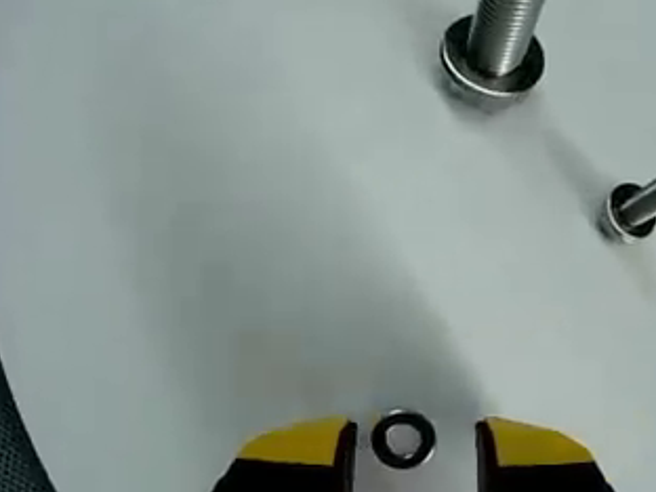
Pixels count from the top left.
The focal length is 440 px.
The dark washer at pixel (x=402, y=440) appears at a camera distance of 13 cm.
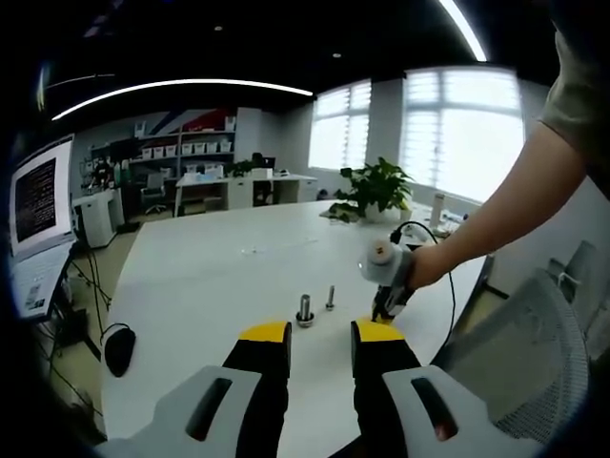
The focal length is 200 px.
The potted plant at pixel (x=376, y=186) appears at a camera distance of 104 cm.
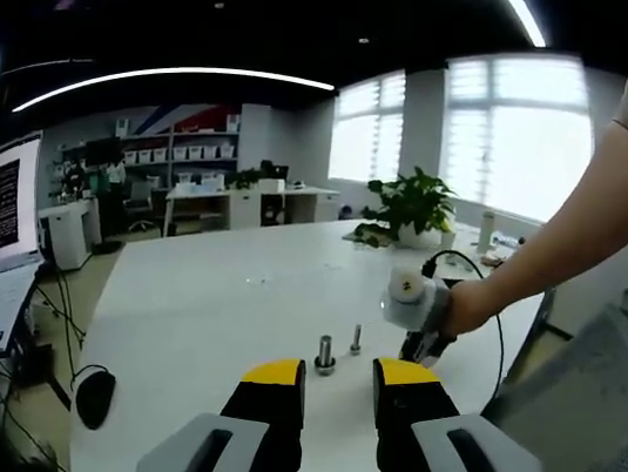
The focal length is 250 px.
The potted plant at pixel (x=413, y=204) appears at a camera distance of 101 cm.
